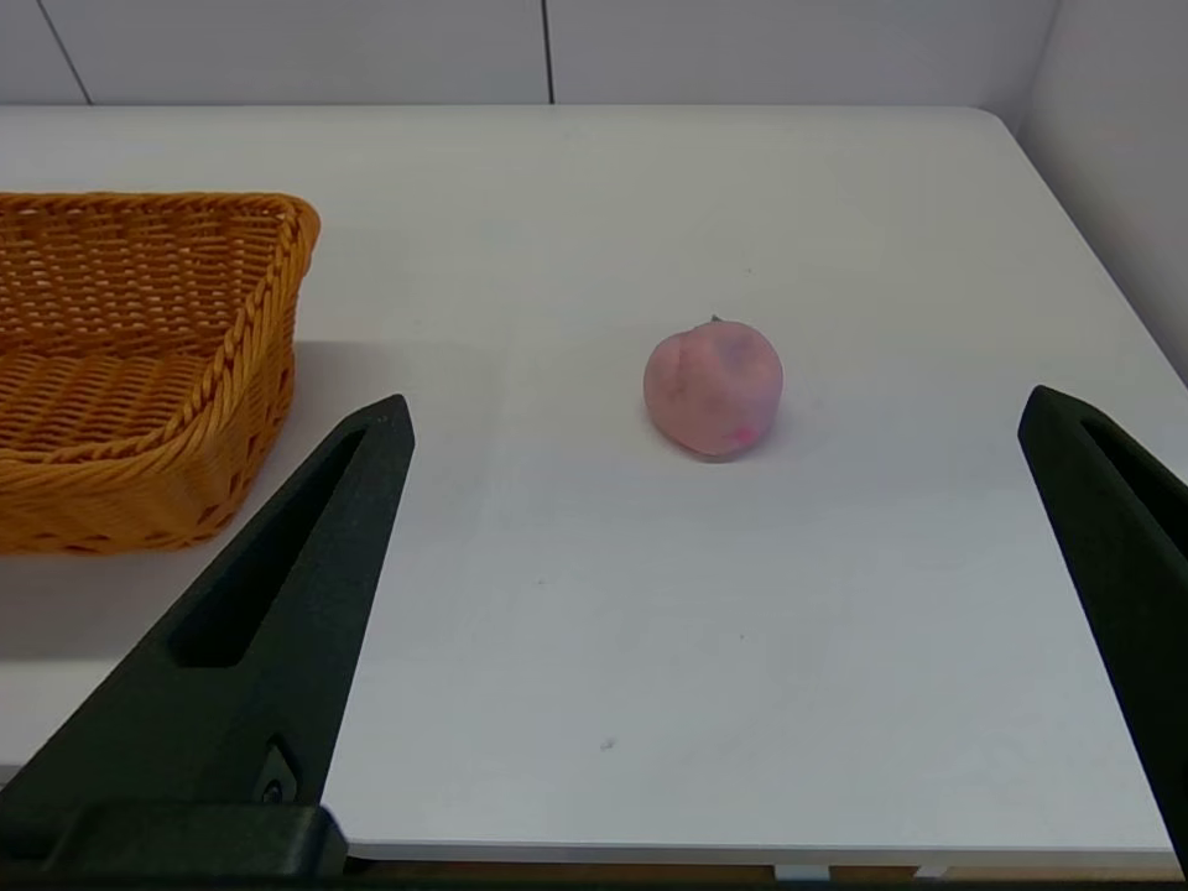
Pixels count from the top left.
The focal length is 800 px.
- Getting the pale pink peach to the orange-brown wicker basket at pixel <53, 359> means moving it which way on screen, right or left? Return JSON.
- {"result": "left"}
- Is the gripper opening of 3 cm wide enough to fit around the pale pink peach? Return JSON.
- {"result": false}
